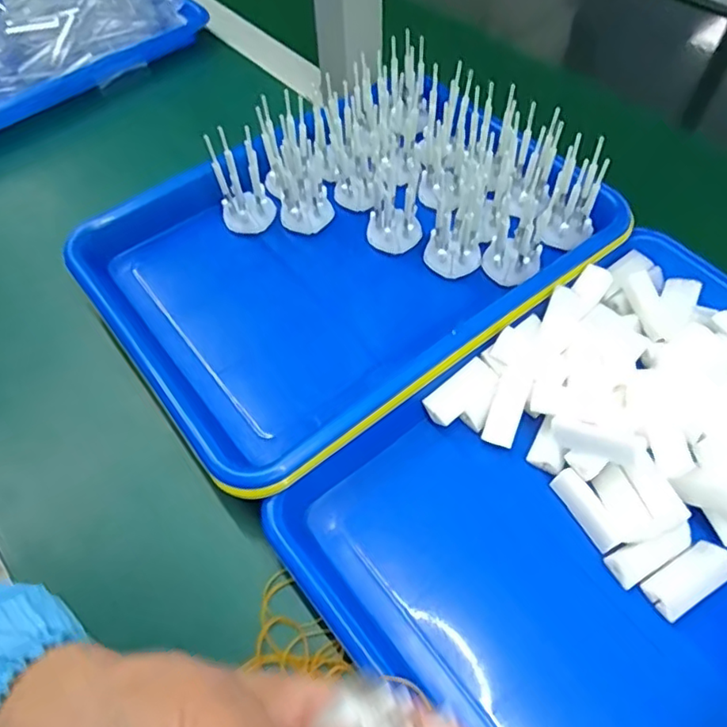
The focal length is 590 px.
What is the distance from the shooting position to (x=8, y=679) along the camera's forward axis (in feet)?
0.688

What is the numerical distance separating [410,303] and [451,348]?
0.228ft

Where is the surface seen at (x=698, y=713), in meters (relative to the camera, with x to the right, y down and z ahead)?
(0.160, 0.167, 0.279)

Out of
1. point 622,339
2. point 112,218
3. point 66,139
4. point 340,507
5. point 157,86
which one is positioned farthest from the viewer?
point 157,86

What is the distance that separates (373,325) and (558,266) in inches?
4.95

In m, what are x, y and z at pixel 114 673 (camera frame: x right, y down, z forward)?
(-0.080, 0.100, 0.189)

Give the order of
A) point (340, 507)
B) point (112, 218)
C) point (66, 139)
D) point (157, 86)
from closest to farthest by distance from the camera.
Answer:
point (340, 507) < point (112, 218) < point (66, 139) < point (157, 86)

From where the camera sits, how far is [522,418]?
1.146 ft

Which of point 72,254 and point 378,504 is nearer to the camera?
point 378,504

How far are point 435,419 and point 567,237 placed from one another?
174mm

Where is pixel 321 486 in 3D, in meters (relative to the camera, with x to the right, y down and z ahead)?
(-0.024, 0.070, 0.334)

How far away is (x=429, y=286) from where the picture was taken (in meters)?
0.411

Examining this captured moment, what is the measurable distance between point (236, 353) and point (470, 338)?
0.498 ft

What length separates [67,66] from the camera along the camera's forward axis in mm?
567

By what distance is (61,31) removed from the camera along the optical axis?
578mm

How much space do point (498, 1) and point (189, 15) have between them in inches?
66.99

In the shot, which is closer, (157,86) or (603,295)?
(603,295)

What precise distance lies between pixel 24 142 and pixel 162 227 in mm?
226

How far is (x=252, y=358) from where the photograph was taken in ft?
1.260

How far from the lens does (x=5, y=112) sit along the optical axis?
0.546 meters

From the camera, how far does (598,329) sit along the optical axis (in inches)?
14.45

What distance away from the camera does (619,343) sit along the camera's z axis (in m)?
0.365
